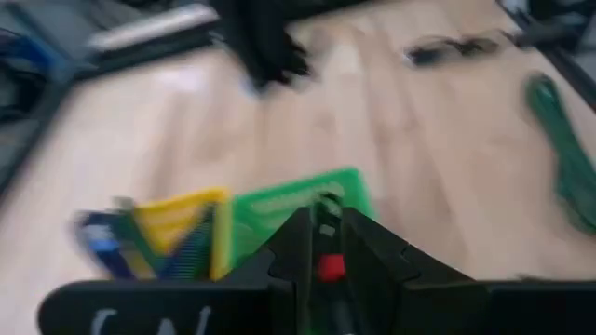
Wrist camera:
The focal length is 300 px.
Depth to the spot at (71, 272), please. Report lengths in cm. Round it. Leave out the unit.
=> 32
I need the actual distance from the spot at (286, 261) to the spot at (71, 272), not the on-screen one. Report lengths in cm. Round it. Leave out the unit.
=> 37
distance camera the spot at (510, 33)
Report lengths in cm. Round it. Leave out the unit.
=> 36
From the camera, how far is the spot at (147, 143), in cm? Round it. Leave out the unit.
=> 42
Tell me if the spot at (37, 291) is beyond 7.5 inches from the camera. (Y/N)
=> Y
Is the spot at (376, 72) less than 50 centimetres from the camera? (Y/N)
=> Y
